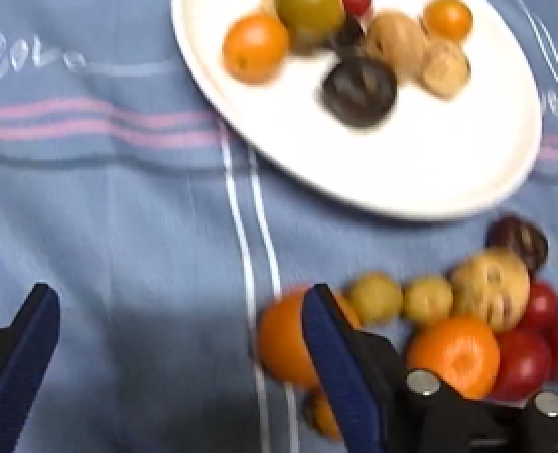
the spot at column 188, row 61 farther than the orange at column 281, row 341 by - 3.4 centimeters
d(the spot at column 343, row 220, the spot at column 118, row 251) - 11.6 centimeters
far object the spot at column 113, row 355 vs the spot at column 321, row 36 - the spot at column 321, row 36
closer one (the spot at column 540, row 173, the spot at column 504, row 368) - the spot at column 504, row 368
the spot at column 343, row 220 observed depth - 24.6 centimeters
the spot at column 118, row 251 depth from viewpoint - 20.5 centimeters
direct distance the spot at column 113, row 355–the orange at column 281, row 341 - 7.2 centimeters
